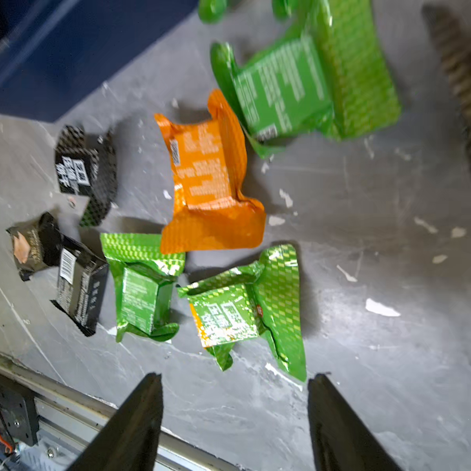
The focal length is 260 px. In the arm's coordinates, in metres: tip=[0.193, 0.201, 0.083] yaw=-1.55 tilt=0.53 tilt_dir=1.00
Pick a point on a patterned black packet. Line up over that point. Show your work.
Patterned black packet: at (82, 171)
Going straight down, the gripper lands at: (277, 314)
Gap right in the image ~ -0.146 m
Gap up in the image ~ 0.075 m
Image right, in the arm's axes = (cos(yaw), sin(yaw)) = (cos(-1.55), sin(-1.55)) = (0.021, -1.000)
Image up, in the arm's axes = (-sin(yaw), cos(yaw)) = (1.000, 0.021)
Move = gap right * image right + gap up * image up = -0.146 * (0.021, -1.000) + 0.075 * (1.000, 0.021) = (0.072, 0.148) m
Goal = tip + move = (0.193, 0.201) + (0.072, 0.148) = (0.265, 0.349) m
Length of the move = sqrt(0.072**2 + 0.148**2) = 0.165 m
Lined up before the move (within 0.02 m)? 0.165 >= 0.02, so no
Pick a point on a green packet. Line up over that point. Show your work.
Green packet: at (247, 311)
Going straight down, the gripper lands at: (277, 314)
Gap right in the image ~ -0.018 m
Gap up in the image ~ -0.001 m
Image right, in the arm's axes = (cos(yaw), sin(yaw)) = (cos(-1.55), sin(-1.55)) = (0.021, -1.000)
Image up, in the arm's axes = (-sin(yaw), cos(yaw)) = (1.000, 0.021)
Move = gap right * image right + gap up * image up = -0.018 * (0.021, -1.000) + (-0.001) * (1.000, 0.021) = (-0.001, 0.018) m
Goal = tip + move = (0.193, 0.201) + (-0.001, 0.018) = (0.192, 0.219) m
Length of the move = sqrt((-0.001)**2 + 0.018**2) = 0.018 m
Lined up before the move (within 0.02 m)? 0.018 < 0.02, so yes
